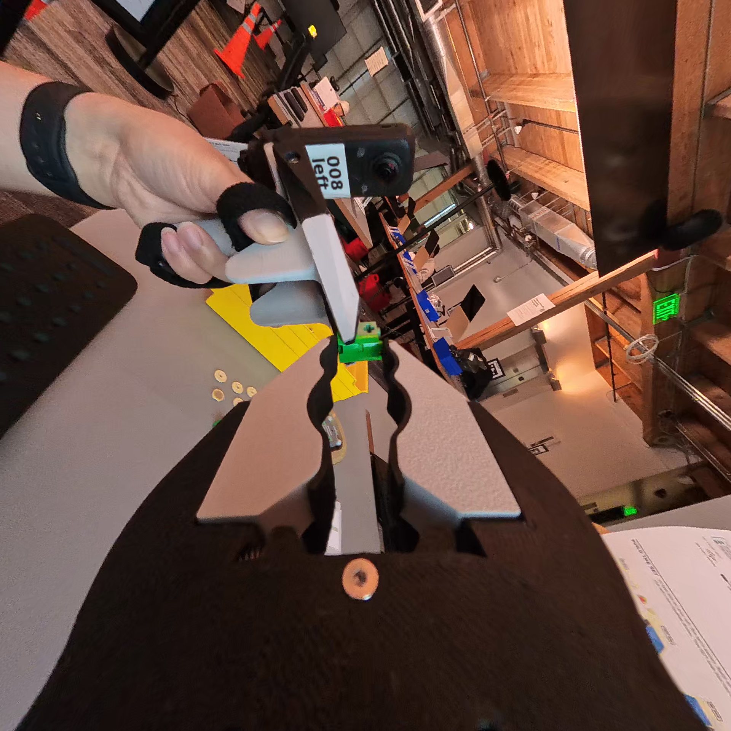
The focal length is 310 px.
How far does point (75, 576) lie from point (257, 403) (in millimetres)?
240

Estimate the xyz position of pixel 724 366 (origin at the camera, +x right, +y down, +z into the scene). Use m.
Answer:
(4.537, 0.017, 3.878)

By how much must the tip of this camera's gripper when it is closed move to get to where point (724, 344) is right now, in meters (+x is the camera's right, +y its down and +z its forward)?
(3.983, -0.217, 3.246)

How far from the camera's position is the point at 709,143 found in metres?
2.421

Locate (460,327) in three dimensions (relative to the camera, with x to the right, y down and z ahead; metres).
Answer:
(0.812, -0.322, 2.632)

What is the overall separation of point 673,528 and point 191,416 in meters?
0.669

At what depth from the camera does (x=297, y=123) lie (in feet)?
4.690

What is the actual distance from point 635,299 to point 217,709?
570.1cm

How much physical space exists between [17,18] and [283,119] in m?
0.986

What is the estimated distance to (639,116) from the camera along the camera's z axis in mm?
2246

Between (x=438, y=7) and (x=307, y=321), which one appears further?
(x=438, y=7)

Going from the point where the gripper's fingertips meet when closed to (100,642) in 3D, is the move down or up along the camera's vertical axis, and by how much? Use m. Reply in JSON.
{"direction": "down", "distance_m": 0.055}

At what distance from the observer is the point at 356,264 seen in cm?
491.4

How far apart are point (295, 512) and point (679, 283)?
4.770 metres

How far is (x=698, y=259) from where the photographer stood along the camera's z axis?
311.7 centimetres

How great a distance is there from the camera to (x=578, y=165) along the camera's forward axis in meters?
4.503

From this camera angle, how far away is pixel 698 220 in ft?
8.472

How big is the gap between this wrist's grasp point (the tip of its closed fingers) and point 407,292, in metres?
3.474

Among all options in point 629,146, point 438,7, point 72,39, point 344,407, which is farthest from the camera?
point 438,7

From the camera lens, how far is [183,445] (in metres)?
0.317

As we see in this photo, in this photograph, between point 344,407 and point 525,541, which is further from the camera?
point 344,407

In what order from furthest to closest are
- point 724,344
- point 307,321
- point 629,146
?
point 724,344
point 629,146
point 307,321

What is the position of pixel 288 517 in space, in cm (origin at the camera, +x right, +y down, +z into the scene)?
(-1.7, 3.3, 6.7)

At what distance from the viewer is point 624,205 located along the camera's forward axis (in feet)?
8.768

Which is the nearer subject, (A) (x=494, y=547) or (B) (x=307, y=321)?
(A) (x=494, y=547)

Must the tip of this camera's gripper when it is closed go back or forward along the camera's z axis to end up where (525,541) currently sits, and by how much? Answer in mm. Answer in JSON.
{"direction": "back", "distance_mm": 94}

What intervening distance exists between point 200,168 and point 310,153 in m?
0.082
